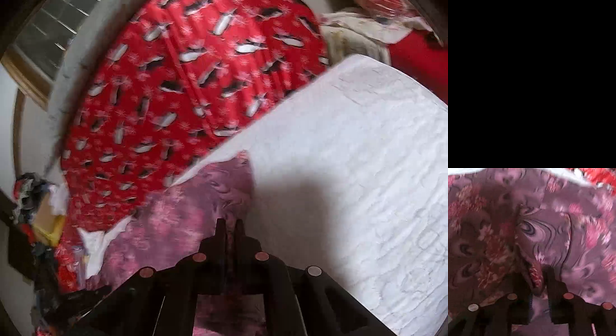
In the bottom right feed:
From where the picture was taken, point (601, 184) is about 26.3 cm away.
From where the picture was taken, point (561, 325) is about 11.9 cm away.
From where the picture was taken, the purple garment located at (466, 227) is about 12.1 cm away.
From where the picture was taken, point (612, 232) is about 16.4 cm away.
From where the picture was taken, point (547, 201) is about 14.8 cm away.
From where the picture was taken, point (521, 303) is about 7.8 cm away.
